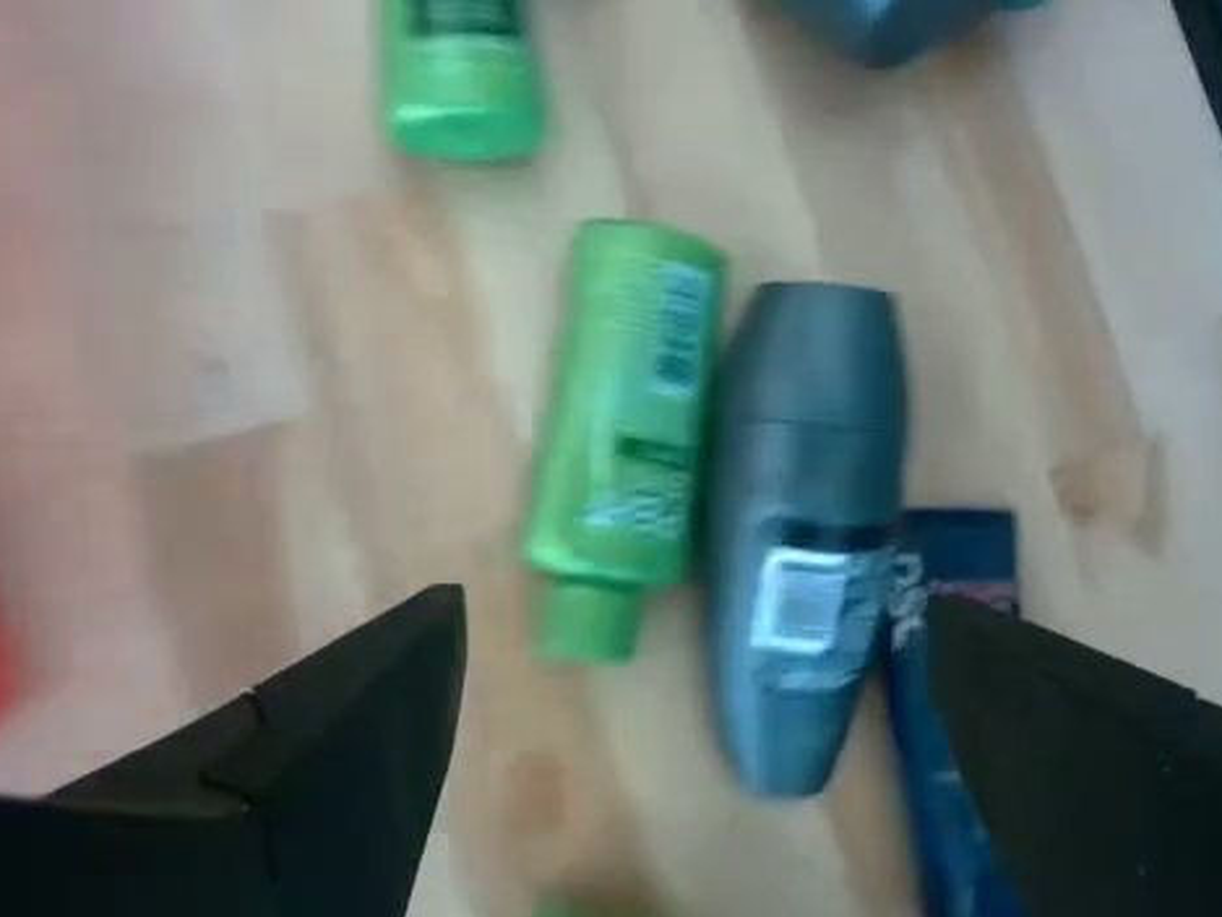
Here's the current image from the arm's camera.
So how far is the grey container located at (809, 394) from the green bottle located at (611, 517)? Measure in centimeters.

roughly 5.4 centimeters

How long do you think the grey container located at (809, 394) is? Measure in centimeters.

roughly 12.3 centimeters

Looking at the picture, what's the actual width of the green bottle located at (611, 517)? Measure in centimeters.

roughly 3.8 centimeters

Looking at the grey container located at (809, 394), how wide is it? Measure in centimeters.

roughly 4.3 centimeters

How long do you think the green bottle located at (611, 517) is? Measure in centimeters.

roughly 10.7 centimeters

